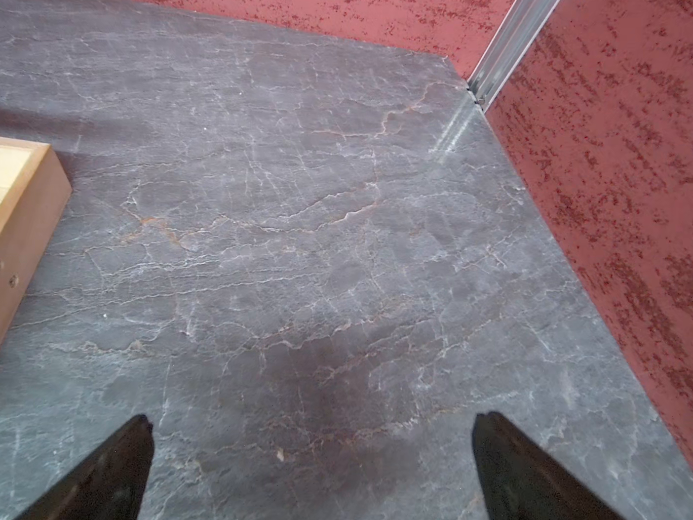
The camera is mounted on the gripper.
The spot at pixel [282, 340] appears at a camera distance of 206 mm.
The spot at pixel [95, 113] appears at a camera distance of 249 mm.
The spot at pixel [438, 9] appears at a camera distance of 429 mm.
